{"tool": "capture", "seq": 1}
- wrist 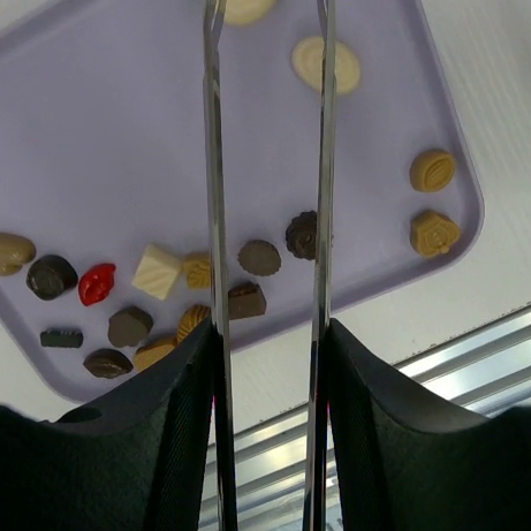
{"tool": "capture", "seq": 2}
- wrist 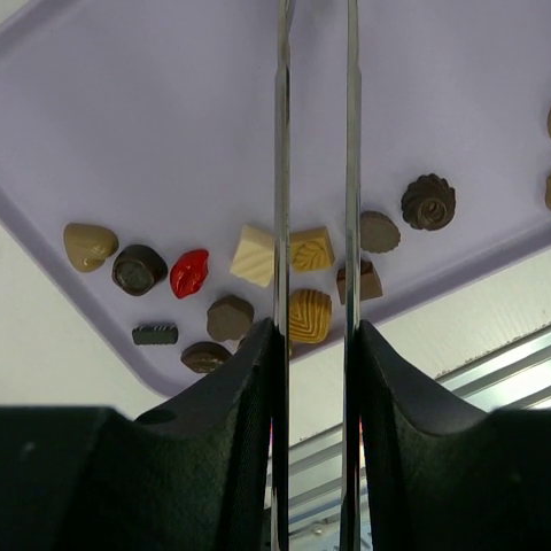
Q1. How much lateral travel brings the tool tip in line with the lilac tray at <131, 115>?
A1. left 3.7 inches

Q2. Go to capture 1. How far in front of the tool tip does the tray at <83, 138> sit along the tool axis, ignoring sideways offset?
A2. 5.9 inches

